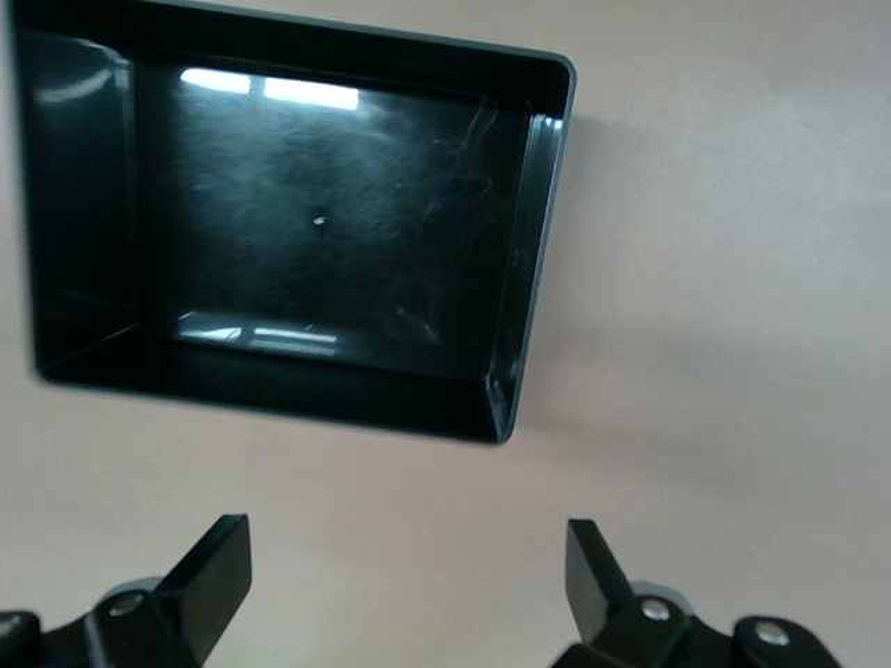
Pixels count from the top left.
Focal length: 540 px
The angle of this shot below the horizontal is 76 deg.
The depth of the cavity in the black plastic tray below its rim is 8.8 centimeters.
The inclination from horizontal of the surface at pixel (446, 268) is 0 deg.
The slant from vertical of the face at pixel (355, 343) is 89 deg.
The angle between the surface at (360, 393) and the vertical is 4 deg.
